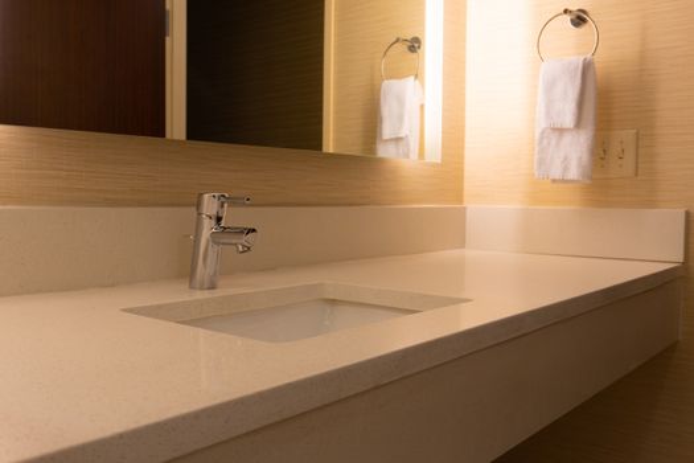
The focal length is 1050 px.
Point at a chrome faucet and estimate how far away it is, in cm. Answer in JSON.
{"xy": [216, 238], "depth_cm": 192.9}
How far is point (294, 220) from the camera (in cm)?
221.0
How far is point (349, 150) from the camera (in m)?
2.383
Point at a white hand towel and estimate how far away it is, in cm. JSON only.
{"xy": [566, 119], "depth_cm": 247.7}
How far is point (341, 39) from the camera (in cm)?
236.9
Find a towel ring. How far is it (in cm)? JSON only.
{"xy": [575, 23], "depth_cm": 255.3}
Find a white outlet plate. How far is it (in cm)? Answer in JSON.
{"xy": [615, 154], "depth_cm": 251.4}
